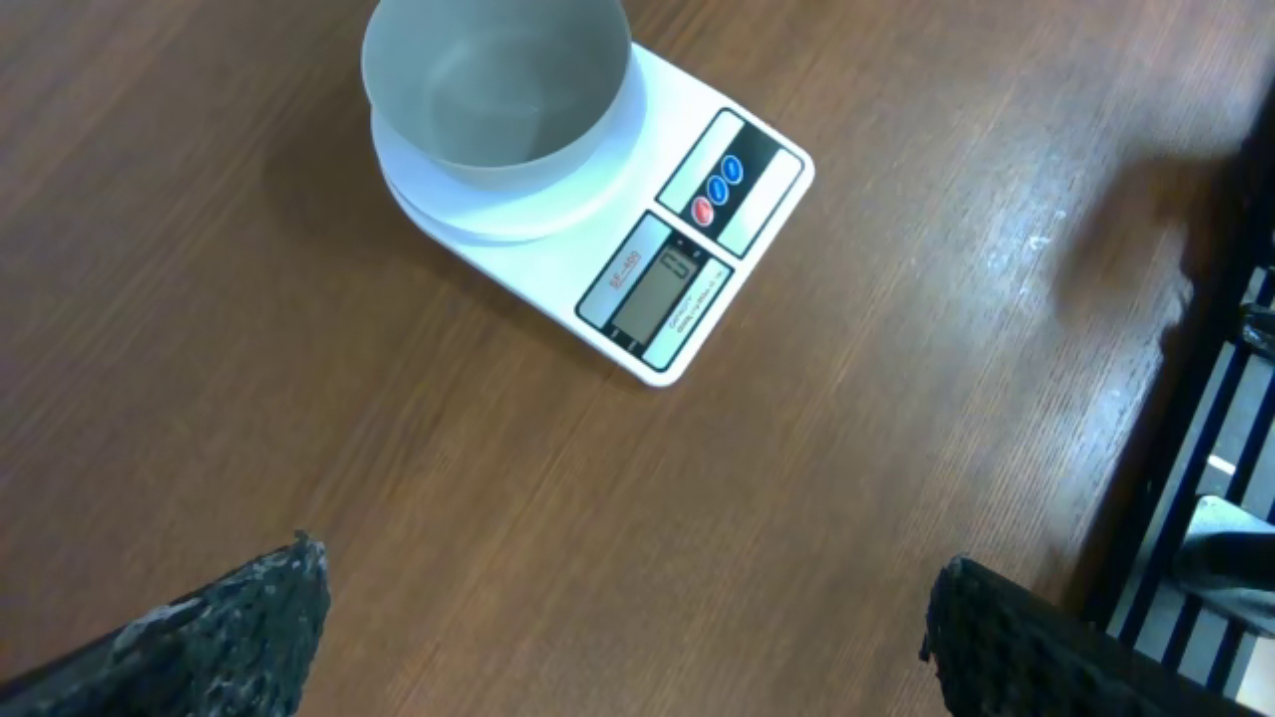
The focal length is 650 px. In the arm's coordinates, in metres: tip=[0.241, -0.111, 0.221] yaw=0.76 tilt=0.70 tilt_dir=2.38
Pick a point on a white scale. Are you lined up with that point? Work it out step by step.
White scale: pixel (626, 247)
Spot straight below the gripper: (654, 541)
Error right in the image ≈ -0.014 m
Error up in the image ≈ 0.145 m
Image right, in the arm's axes = (cos(yaw), sin(yaw)) = (cos(0.76), sin(0.76)) = (0.725, 0.689)
Image up, in the arm's axes = (-sin(yaw), cos(yaw)) = (-0.689, 0.725)
Move = error right * image right + error up * image up = -0.014 * (0.725, 0.689) + 0.145 * (-0.689, 0.725) = (-0.110, 0.095) m
Target = tip + move = (0.241, -0.111) + (-0.110, 0.095) = (0.131, -0.016) m
Distance to move = sqrt((-0.110)^2 + 0.095^2) = 0.145 m
Lined up (within 0.02 m)? 0.145 >= 0.02, so no
